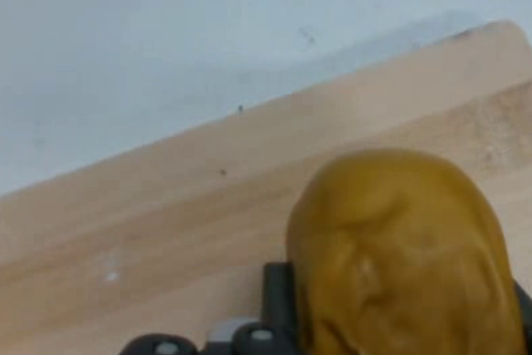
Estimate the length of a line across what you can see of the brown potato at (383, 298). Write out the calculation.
Real span ≈ 4.0 cm
Endpoints: (297, 312), (512, 279)
Span in the image = sqrt((512 - 297)^2 + (312 - 279)^2) = 218 px
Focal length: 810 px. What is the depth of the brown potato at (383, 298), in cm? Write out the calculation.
Distance from the camera = focal length * real span / span in the image = 810 * 4.0 / 218 = 14.9 cm
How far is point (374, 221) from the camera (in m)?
0.153
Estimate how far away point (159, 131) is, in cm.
26.3
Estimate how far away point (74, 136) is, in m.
0.262
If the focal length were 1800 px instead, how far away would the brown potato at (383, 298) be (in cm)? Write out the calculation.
Distance from the camera = focal length * real span / span in the image = 1800 * 4.0 / 218 = 33.0 cm
